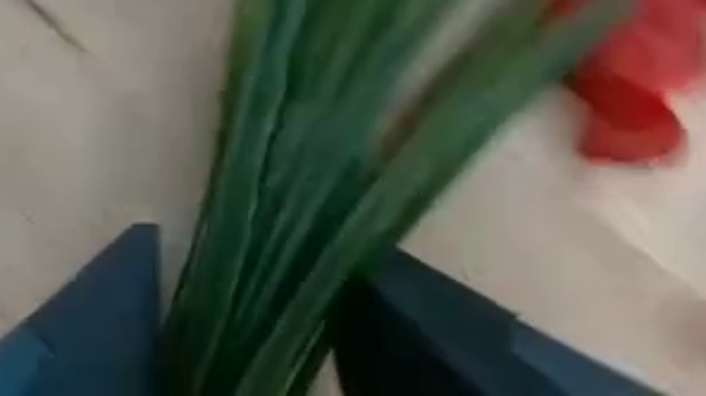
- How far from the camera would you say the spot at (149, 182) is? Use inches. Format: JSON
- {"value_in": 4.3}
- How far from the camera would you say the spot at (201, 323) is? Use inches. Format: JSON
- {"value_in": 3.7}
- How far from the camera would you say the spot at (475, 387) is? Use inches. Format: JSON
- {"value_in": 2.8}
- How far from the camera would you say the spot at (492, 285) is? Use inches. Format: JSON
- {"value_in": 4.6}
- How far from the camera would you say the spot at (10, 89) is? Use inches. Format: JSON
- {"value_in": 4.1}
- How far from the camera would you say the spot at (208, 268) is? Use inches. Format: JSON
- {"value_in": 3.7}
